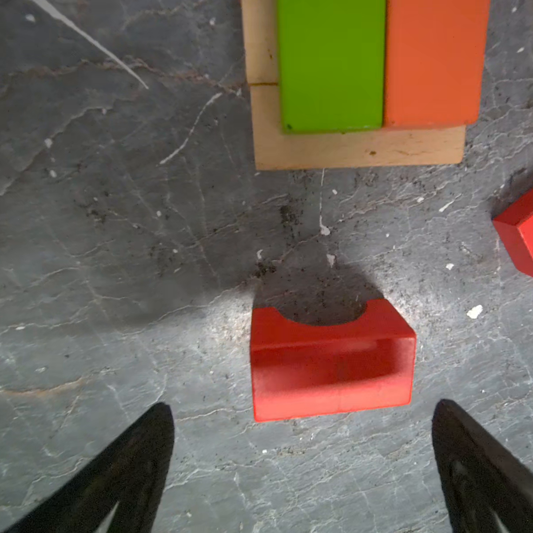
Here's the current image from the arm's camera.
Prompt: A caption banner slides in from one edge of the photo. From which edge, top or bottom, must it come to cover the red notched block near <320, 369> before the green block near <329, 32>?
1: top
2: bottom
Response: 2

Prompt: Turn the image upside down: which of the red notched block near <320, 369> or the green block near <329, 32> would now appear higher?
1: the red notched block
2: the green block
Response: 1

